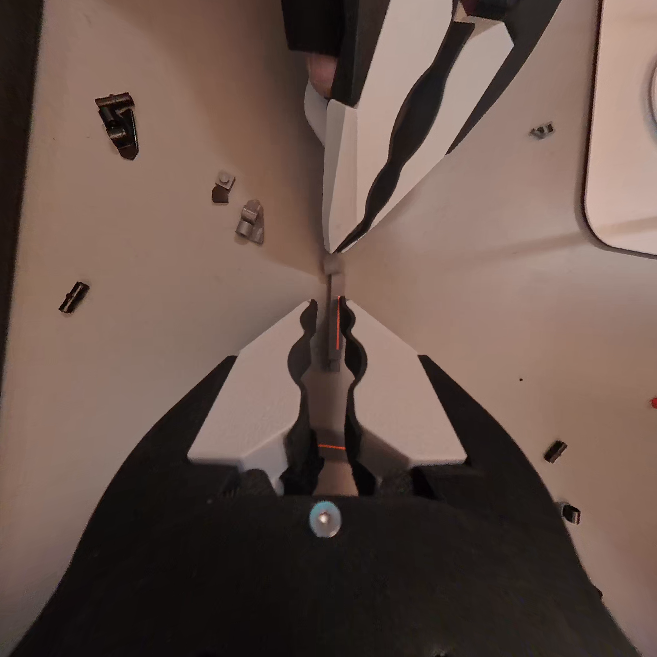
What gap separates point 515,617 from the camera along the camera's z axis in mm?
39

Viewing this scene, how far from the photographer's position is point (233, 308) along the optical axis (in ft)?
0.498

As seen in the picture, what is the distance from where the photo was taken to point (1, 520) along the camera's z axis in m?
0.132

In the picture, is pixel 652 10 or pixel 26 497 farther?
pixel 652 10

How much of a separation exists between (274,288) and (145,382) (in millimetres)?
83

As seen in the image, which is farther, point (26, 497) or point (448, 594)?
point (26, 497)

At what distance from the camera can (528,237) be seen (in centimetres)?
18.3

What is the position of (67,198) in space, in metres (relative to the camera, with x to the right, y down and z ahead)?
(-0.130, -0.065, 0.137)

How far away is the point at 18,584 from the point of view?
133mm

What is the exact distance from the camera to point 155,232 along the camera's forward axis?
0.475 feet

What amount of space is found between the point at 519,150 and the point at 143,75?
0.226 metres

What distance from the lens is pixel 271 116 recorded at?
0.155m

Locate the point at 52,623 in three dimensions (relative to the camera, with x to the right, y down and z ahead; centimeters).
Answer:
(-4.1, 4.4, 4.1)

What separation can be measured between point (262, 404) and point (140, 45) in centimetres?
19.7

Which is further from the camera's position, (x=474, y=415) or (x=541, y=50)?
(x=541, y=50)

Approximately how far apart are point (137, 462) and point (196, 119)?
6.64 inches

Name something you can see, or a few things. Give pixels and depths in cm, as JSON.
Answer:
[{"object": "dark sub-assembly", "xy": [119, 124], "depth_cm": 13.7}, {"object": "white tray", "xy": [621, 142], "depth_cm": 19.2}]

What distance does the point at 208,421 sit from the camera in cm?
7.2
